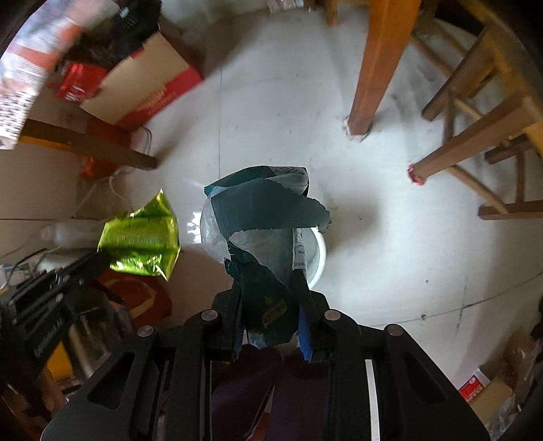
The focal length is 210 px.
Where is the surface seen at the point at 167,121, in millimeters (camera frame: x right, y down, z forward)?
(-363, -379, 643)

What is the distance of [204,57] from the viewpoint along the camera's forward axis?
611 mm

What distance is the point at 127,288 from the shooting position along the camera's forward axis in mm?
477

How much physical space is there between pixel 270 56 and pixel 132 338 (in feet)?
2.60

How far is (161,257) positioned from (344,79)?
2.176ft

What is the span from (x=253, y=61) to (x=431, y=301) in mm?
962

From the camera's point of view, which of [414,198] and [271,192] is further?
[414,198]

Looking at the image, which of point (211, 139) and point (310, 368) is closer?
point (310, 368)

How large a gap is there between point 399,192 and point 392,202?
0.112 feet

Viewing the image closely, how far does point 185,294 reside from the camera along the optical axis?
2.042ft

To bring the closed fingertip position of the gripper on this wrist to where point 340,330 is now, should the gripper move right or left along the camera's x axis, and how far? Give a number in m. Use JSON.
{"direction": "right", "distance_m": 0.026}

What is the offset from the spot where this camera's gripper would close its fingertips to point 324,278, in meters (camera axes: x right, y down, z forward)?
(0.154, 0.104, 0.391)

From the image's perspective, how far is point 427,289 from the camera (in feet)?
1.46

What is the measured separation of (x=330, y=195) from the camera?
51.5cm

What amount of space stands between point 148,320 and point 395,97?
3.268 feet

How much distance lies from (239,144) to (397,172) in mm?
452

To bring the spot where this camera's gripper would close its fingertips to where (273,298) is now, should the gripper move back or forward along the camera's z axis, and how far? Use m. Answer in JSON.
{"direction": "back", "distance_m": 0.038}

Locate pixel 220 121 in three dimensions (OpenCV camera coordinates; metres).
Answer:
(-0.141, -0.322, 0.589)

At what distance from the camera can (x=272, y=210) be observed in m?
0.09

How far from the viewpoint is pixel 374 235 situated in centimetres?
48.7

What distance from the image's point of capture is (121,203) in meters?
0.70

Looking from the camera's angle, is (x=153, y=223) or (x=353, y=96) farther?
(x=353, y=96)

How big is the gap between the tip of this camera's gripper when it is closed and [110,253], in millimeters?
141

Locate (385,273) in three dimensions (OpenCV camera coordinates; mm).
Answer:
(319, 129, 480)

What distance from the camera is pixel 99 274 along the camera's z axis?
131 millimetres

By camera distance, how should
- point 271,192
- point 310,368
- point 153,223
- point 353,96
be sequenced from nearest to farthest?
point 271,192 < point 153,223 < point 310,368 < point 353,96

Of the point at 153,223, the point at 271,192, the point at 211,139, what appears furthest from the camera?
the point at 211,139
